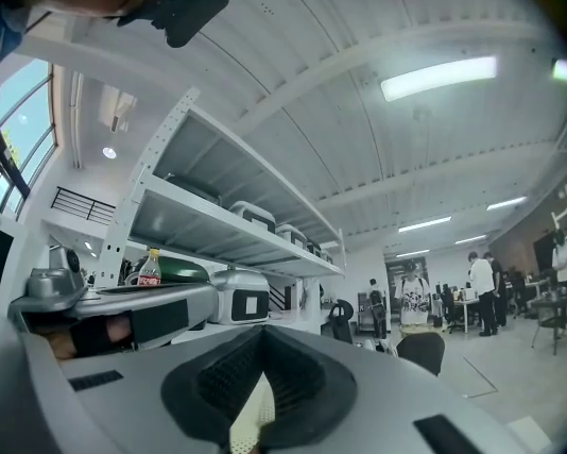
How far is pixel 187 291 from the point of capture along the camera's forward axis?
0.306 ft

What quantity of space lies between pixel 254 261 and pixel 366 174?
218.3cm

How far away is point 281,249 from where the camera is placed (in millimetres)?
803

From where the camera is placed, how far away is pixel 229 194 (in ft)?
3.640

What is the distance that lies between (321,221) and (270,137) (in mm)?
1169

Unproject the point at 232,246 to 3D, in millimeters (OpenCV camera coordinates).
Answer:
(-298, 108, 894)

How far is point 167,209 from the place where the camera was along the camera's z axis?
49.6 cm

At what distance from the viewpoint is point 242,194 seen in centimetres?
111.6

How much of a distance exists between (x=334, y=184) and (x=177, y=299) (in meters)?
2.783

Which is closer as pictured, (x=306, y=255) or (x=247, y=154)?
(x=247, y=154)

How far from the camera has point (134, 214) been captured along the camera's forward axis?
303mm

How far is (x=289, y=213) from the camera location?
1.371 meters

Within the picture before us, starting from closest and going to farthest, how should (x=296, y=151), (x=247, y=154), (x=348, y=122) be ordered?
1. (x=247, y=154)
2. (x=348, y=122)
3. (x=296, y=151)

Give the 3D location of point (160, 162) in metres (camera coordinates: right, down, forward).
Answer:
(-0.695, -0.400, 0.762)

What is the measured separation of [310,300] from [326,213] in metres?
1.965

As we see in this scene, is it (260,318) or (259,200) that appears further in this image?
(259,200)

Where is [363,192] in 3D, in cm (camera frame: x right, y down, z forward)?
(132.2, -57.8, 255.9)

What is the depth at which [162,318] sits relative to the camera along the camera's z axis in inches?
2.71

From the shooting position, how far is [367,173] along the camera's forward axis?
234.9 centimetres

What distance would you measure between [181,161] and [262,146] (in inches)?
52.23

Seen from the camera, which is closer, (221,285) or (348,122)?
(221,285)

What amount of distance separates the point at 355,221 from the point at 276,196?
3.125 meters

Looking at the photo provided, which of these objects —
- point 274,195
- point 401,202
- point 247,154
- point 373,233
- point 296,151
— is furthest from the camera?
point 373,233
